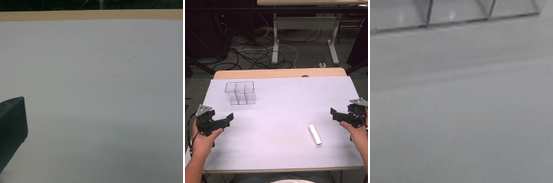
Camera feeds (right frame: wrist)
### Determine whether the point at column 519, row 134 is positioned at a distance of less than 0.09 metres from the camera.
Nope.

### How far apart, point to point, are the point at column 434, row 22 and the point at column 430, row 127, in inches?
Estimated: 2.8 inches.

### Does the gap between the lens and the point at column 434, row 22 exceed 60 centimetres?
Nope.

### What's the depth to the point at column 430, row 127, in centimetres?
It's 19.5 centimetres away.

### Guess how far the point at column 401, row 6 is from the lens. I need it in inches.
The point at column 401, row 6 sits about 8.6 inches away.

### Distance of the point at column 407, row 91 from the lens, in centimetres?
The camera is 20.5 centimetres from the point at column 407, row 91.

